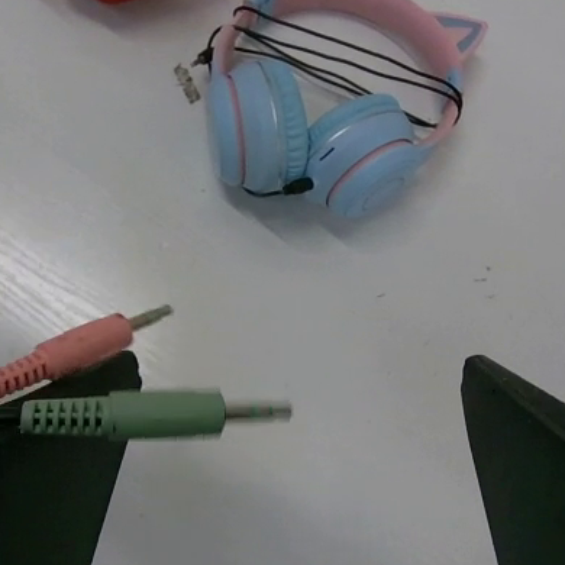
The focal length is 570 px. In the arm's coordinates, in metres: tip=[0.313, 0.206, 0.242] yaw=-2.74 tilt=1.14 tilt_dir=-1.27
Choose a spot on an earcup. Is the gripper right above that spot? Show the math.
Earcup: pixel (362, 160)
Going straight down, the gripper lands at: (238, 410)
Gap right in the image ≈ 0.064 m
Gap up in the image ≈ 0.146 m
Image right, in the arm's axes = (cos(yaw), sin(yaw)) = (cos(-2.74), sin(-2.74)) = (-0.920, -0.391)
Image up, in the arm's axes = (-sin(yaw), cos(yaw)) = (0.391, -0.920)
Move = gap right · image right + gap up · image up = 0.064 · (-0.920, -0.391) + 0.146 · (0.391, -0.920) = (-0.002, -0.159) m
Goal = tip + move = (0.313, 0.206) + (-0.002, -0.159) = (0.311, 0.047) m
Length of the move = √((-0.002)² + (-0.159)²) = 0.159 m
Lined up (within 0.02 m)? 0.159 ≥ 0.02, so no
